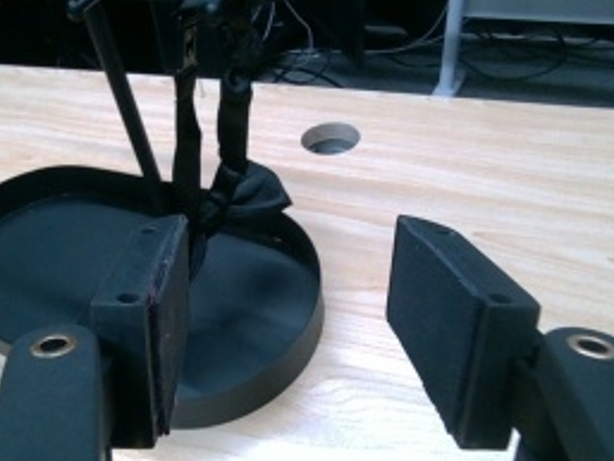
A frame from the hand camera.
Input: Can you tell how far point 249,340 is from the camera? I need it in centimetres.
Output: About 29.7 centimetres.
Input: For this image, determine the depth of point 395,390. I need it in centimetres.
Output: About 27.2 centimetres.
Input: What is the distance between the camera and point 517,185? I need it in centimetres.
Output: Somewhere near 38.4 centimetres.
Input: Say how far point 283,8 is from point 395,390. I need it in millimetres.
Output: Somewhere around 1833 millimetres.
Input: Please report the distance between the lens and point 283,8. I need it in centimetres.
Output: Point 283,8 sits about 187.4 centimetres away.
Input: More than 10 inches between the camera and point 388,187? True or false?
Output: true
